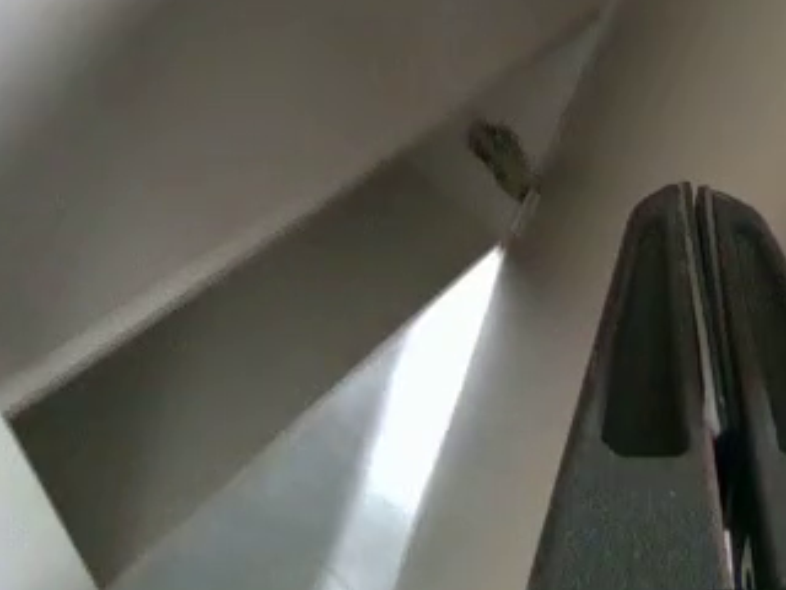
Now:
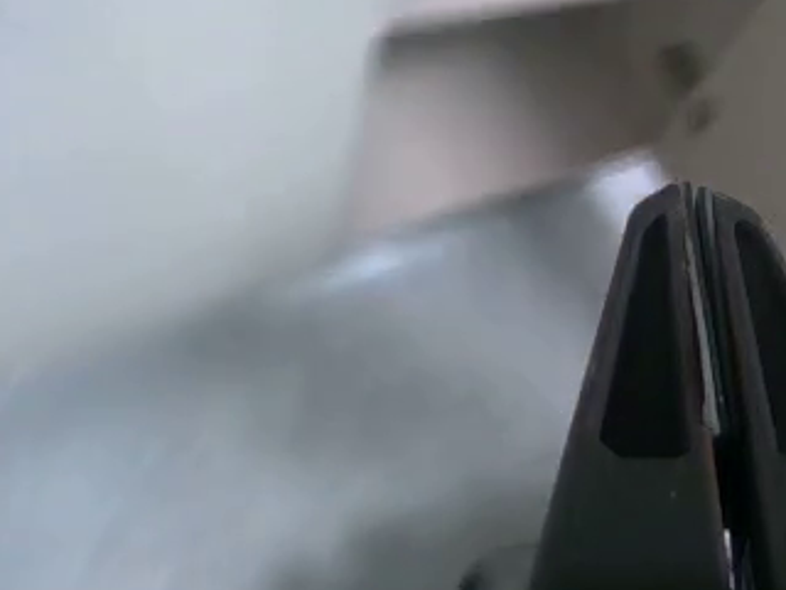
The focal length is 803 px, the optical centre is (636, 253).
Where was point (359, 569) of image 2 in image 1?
out of view
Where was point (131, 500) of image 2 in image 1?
out of view
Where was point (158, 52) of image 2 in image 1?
out of view
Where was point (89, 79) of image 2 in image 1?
out of view
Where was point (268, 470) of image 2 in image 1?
out of view
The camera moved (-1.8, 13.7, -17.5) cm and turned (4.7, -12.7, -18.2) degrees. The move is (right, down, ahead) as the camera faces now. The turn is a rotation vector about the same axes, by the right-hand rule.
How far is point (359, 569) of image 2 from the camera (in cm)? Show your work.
Same point in image 1: out of view, so can't triangulate
Depth by eye ≈ 71.4 cm
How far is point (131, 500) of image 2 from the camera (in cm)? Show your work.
Same point in image 1: out of view, so can't triangulate
Depth by eye ≈ 65.4 cm
